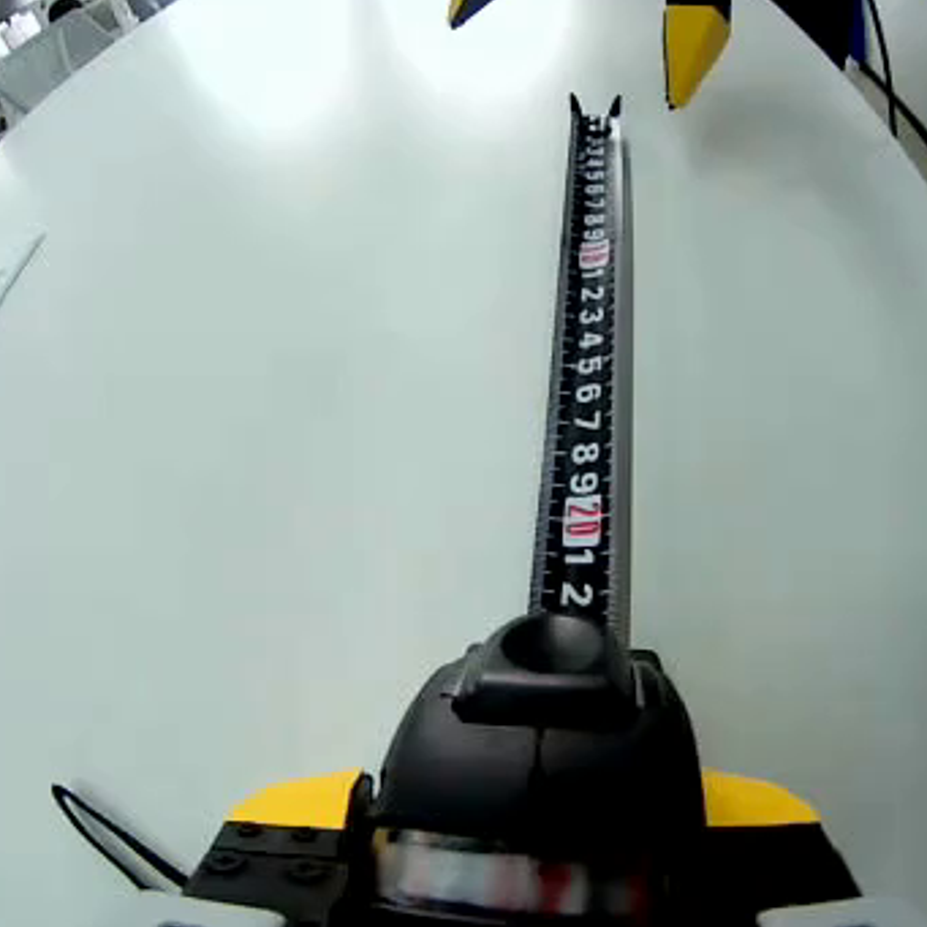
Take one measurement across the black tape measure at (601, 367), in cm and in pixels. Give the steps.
Actual size ≈ 2.3 cm
Edge pixels: (554, 367), (630, 368)
Size in the image = sqrt((630 - 554)^2 + (368 - 367)^2) = 76 px
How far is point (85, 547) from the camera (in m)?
0.156
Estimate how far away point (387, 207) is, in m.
0.215
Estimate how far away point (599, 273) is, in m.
0.185
